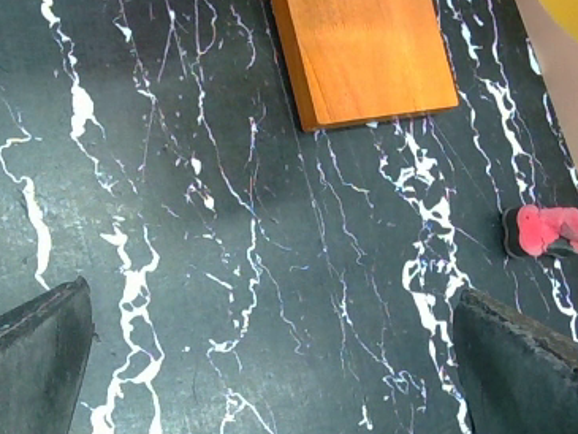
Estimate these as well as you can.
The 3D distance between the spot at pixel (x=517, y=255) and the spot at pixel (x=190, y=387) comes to 26.4 cm.
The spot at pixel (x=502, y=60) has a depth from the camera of 49.3 cm.
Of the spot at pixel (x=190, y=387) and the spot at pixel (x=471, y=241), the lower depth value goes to the spot at pixel (x=190, y=387).
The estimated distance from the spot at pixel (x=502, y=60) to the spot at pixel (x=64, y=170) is 34.9 cm.
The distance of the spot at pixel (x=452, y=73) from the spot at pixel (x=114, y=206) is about 27.2 cm.
